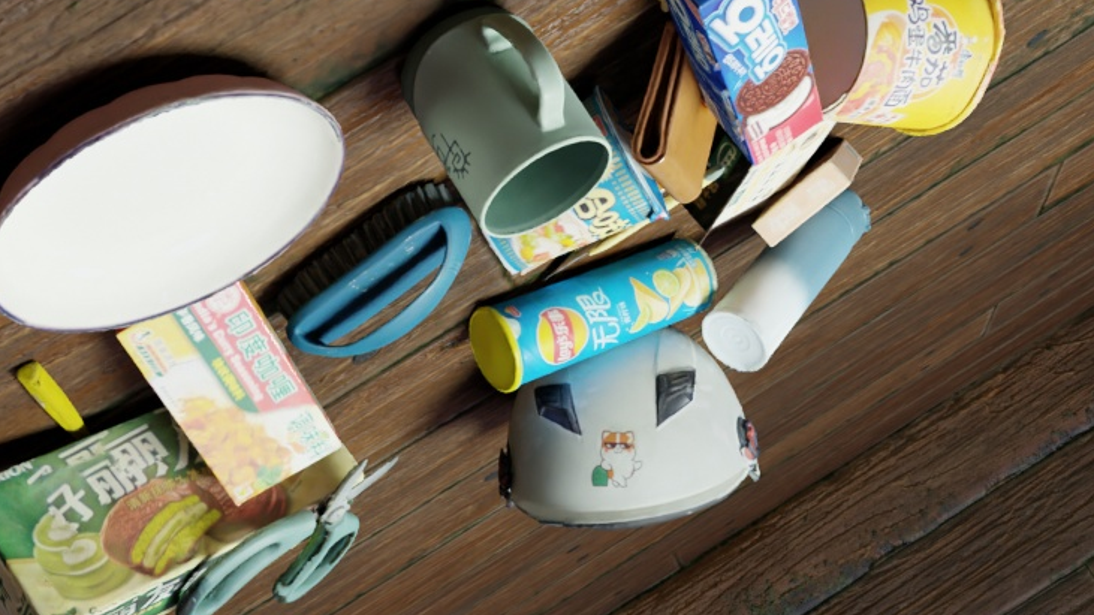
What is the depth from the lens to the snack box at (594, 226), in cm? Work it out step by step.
Edge pixels: (500, 255), (655, 183)
Actual span across the view ~ 12.6 cm
Span in pixels = sqrt((655 - 500)**2 + (255 - 183)**2) = 171 px
Focal length ~ 1370 px
Depth = focal length * actual span / span in pixels = 1370 * 12.6 / 171 = 100.9 cm
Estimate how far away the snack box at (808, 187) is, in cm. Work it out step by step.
Edge pixels: (854, 147), (765, 244)
Actual span across the view ~ 11.2 cm
Span in pixels = sqrt((854 - 765)**2 + (244 - 147)**2) = 132 px
Depth = focal length * actual span / span in pixels = 1370 * 11.2 / 132 = 116.2 cm
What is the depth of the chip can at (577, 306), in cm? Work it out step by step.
Edge pixels: (474, 359), (711, 261)
Actual span across the view ~ 21.5 cm
Span in pixels = sqrt((711 - 474)**2 + (359 - 261)**2) = 256 px
Depth = focal length * actual span / span in pixels = 1370 * 21.5 / 256 = 115.1 cm
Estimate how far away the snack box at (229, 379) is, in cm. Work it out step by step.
Edge pixels: (177, 309), (282, 481)
Actual span across the view ~ 12.5 cm
Span in pixels = sqrt((282 - 177)**2 + (481 - 309)**2) = 202 px
Depth = focal length * actual span / span in pixels = 1370 * 12.5 / 202 = 84.8 cm
